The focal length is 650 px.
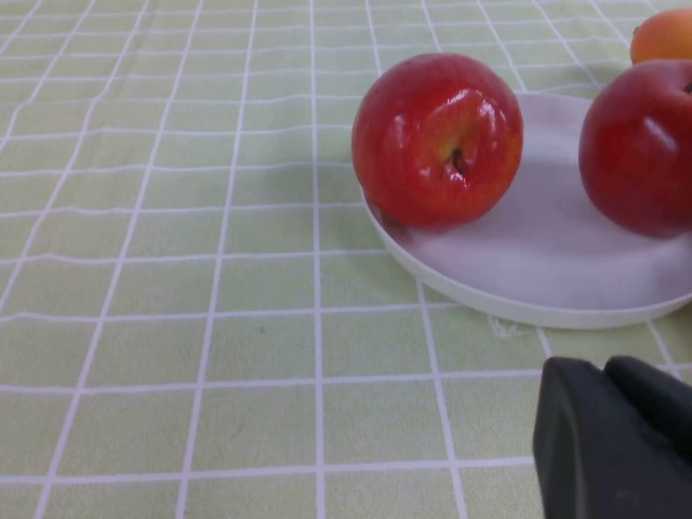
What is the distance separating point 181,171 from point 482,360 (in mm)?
207

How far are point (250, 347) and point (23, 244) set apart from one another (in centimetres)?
13.8

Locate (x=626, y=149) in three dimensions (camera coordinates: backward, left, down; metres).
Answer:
(-0.291, -0.125, -0.055)

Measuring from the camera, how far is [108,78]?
463 millimetres

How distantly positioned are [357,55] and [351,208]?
18.6cm

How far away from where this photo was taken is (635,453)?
7.9 centimetres

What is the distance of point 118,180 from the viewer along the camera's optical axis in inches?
14.65

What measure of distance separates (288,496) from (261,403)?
41mm

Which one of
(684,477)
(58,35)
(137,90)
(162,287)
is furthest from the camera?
(58,35)

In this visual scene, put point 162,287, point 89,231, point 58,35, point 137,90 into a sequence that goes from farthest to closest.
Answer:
point 58,35, point 137,90, point 89,231, point 162,287

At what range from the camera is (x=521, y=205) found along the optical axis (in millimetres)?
346

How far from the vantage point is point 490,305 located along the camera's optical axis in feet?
0.910

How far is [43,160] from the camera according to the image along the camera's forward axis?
386mm

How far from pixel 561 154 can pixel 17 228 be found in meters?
0.299

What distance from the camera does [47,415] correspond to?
255 mm

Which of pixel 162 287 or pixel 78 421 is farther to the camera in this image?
pixel 162 287

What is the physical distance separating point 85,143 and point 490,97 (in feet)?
0.814

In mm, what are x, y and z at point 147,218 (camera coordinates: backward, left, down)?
(-345, 102, -29)

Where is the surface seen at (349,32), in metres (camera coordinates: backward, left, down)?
(-0.516, -0.006, -0.189)

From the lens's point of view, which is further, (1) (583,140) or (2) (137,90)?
(2) (137,90)

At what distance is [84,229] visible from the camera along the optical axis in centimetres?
33.9

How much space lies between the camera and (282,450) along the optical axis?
0.798 ft
